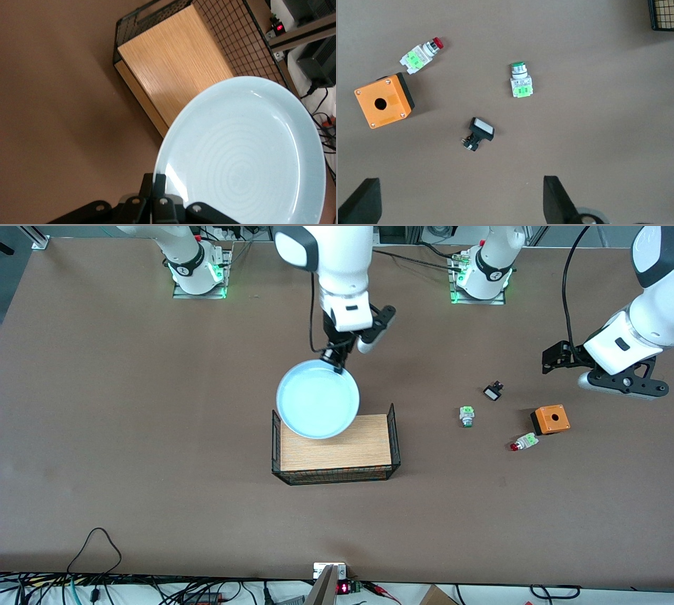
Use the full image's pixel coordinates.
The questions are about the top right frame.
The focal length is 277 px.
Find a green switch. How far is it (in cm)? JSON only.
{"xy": [521, 80], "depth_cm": 51.0}
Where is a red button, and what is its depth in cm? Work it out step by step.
Position in the image: (421, 53)
Opposite edges: (405, 67), (440, 40)
Span in pixels = √((440 − 405)² + (67 − 40)²) = 44 px
Real span ≈ 8.2 cm
Distance from the camera = focal length × real span ÷ span in pixels = 277 × 8.2 ÷ 44 = 51.6 cm
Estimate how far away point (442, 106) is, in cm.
54.8
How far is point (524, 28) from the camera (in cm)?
51.6
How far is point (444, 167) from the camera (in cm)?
57.4
